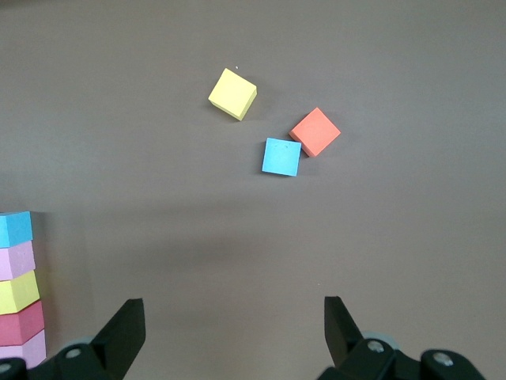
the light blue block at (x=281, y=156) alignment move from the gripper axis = 6 centimeters to the right, then 8 centimeters up
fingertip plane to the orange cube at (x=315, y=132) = 38 centimeters
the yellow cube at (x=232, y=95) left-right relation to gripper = Left
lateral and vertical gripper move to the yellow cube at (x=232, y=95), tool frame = 2 centimeters to the left, then 18 centimeters up
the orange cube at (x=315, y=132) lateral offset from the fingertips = 12 centimeters to the right
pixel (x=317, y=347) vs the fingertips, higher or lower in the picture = Lower
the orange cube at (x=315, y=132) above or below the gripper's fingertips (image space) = Above
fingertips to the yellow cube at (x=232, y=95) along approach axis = 38 centimeters
